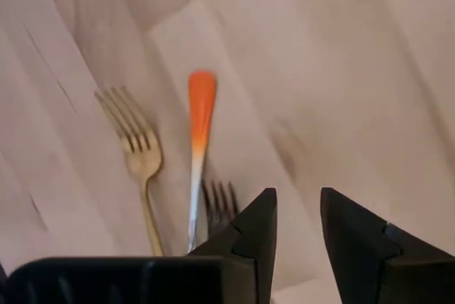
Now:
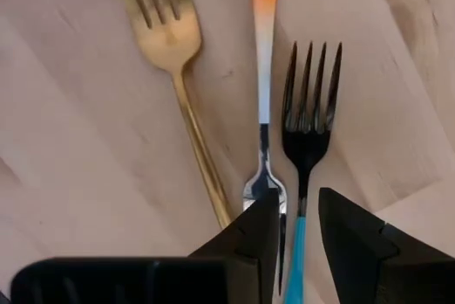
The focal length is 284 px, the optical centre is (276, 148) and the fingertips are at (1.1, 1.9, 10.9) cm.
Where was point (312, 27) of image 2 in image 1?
[229, 161]
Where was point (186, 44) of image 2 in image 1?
[152, 164]
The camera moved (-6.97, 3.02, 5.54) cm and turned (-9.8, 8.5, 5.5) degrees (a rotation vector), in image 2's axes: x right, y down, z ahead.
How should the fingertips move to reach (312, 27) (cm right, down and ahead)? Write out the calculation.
Same point in image 1: (229, 161)
Lens distortion: small
With the camera's turn undone = (229, 161) rotated by (9.8, -8.5, -5.5) degrees = (183, 119)
Disparity in x = 183 − 312 = -129 px
Pixels from centre = 183 − 276 = -93 px
Depth = (focal length × move right − pixels from centre × move ahead) / disparity = (284 × (-6.97) − (-93) × 5.54) / (-129) = (-1979.48 − (-515.22)) / (-129) = -1464.26 / (-129) = 11.4 cm
Right of the camera = (x − centre x) × depth / focal length = (312 − 276) × 11.4 / 284 = 1.4 cm
Down from the camera = (y − centre y) × depth / focal length = (27 − 148) × 11.4 / 284 = -4.9 cm
Offset = (right, down, depth) − fingertips = (1.4, -4.9, 11.4) − (1.1, 1.9, 10.9) = (0.3, -6.8, 0.5) cm
Would closing now pinch that exact spot? no
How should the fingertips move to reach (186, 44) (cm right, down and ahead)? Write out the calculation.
Same point in image 1: (152, 164)
Lens distortion: small
With the camera's turn undone = (152, 164) rotated by (9.8, -8.5, -5.5) degrees = (98, 130)
Disparity in x = 98 − 186 = -88 px
Pixels from centre = 98 − 276 = -178 px
Depth = (focal length × move right − pixels from centre × move ahead) / disparity = (284 × (-6.97) − (-178) × 5.54) / (-88) = (-1979.48 − (-986.12)) / (-88) = -993.36 / (-88) = 11.3 cm
Right of the camera = (x − centre x) × depth / focal length = (186 − 276) × 11.3 / 284 = -3.6 cm
Down from the camera = (y − centre y) × depth / focal length = (44 − 148) × 11.3 / 284 = -4.1 cm
Offset = (right, down, depth) − fingertips = (-3.6, -4.1, 11.3) − (1.1, 1.9, 10.9) = (-4.7, -6.0, 0.4) cm
Would closing now pinch that exact spot? no
